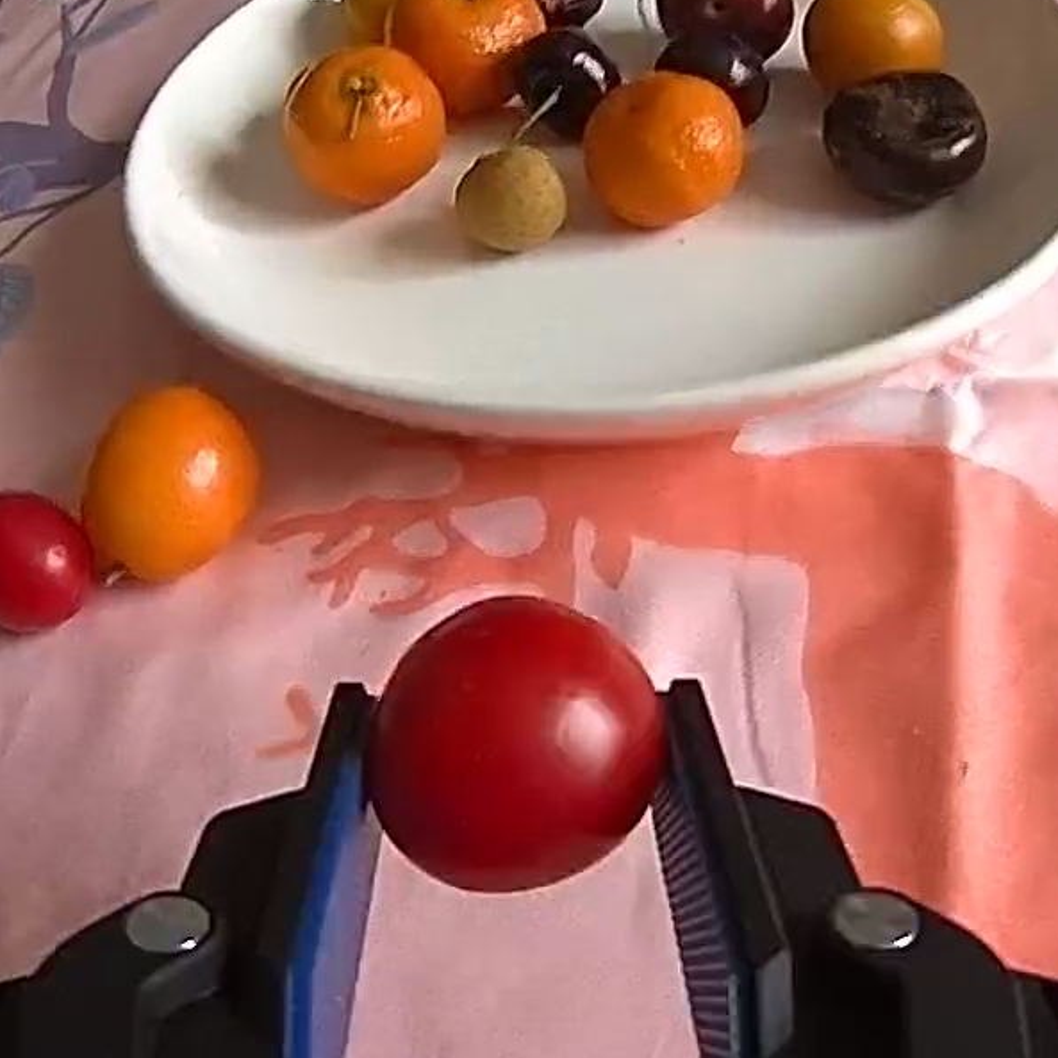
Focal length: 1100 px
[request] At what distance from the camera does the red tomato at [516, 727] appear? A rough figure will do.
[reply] 10 cm
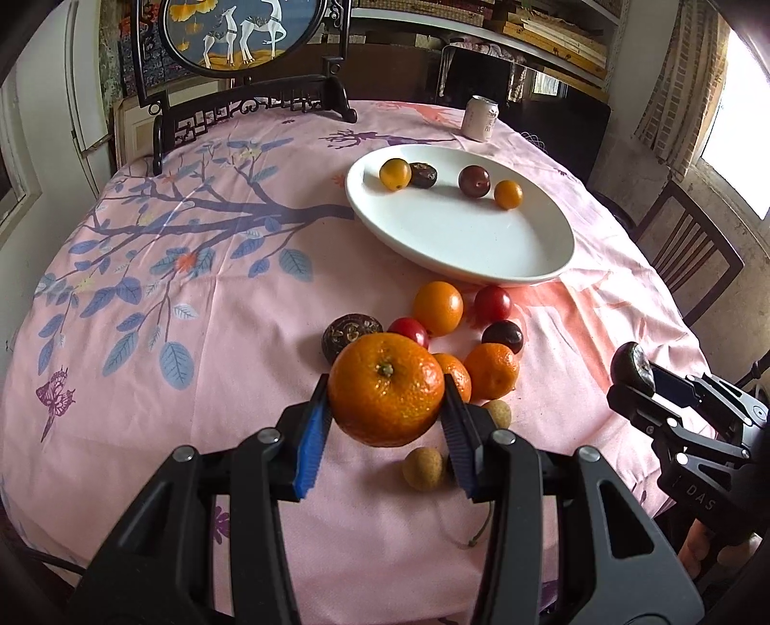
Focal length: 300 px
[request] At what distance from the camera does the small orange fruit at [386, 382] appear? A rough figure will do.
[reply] 10 cm
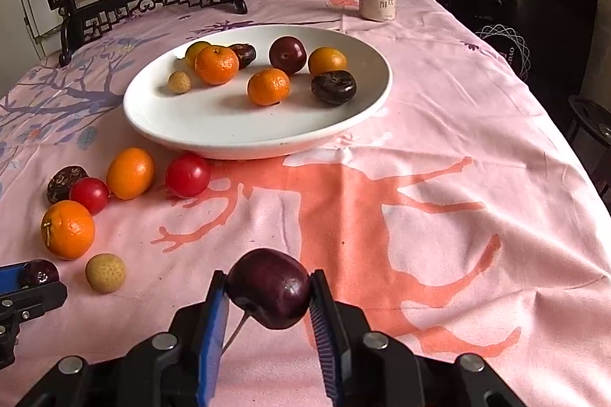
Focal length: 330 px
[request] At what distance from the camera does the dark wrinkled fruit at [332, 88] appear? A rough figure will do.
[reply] 26 cm
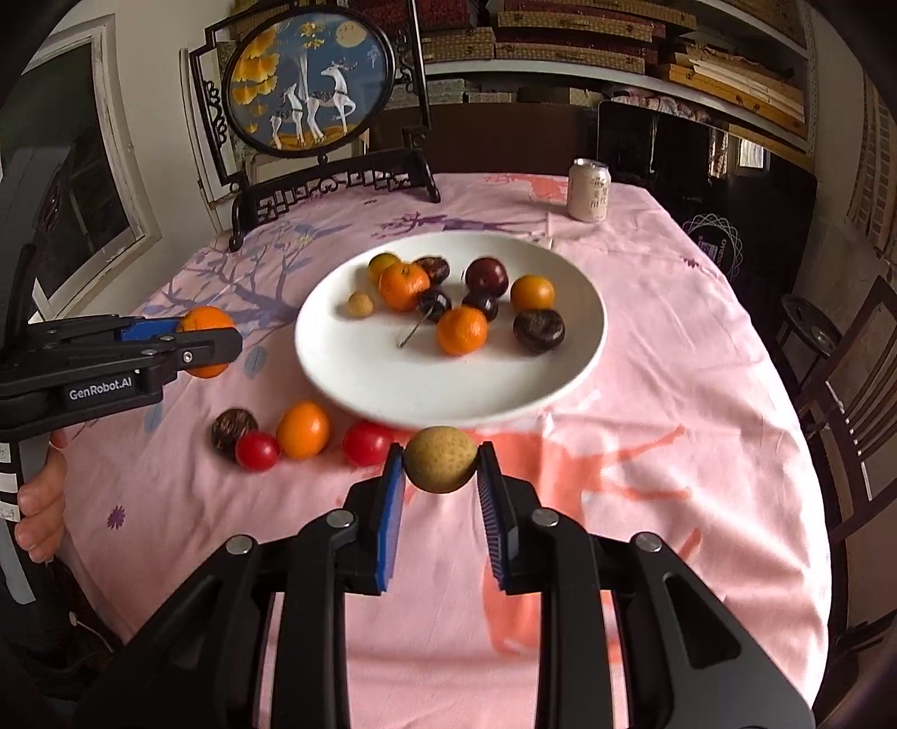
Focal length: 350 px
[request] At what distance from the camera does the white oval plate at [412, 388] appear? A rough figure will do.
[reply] 25 cm
